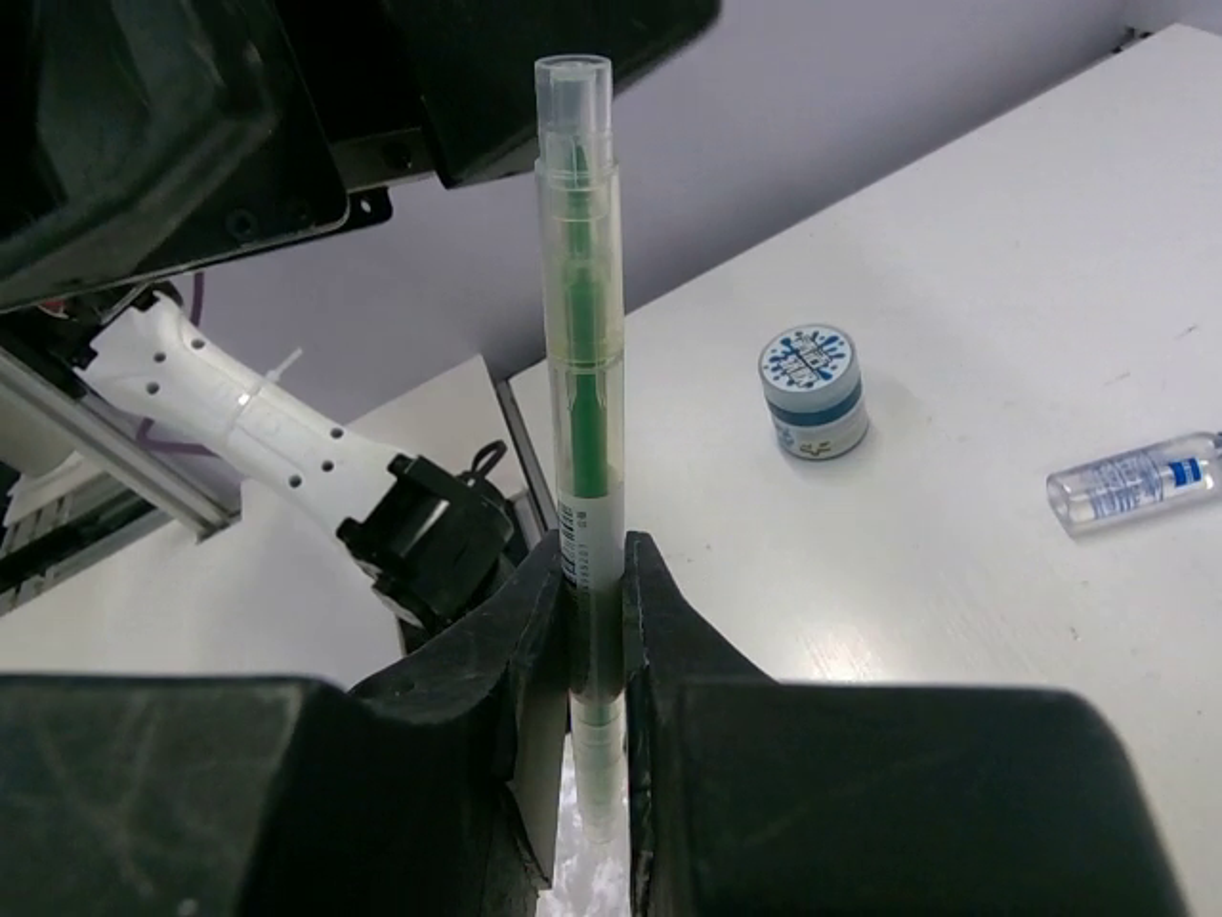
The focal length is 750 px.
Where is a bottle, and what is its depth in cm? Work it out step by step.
Pixel: (1173, 472)
Edges: (1130, 452), (1147, 512)
Size in pixels = sqrt((1147 - 1130)**2 + (512 - 452)**2) = 62 px
Actual size ~ 3.5 cm
Distance = focal length * actual size / size in pixels = 750 * 3.5 / 62 = 42.3 cm
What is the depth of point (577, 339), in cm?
9.2
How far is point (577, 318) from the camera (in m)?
0.091
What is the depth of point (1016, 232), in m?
0.588
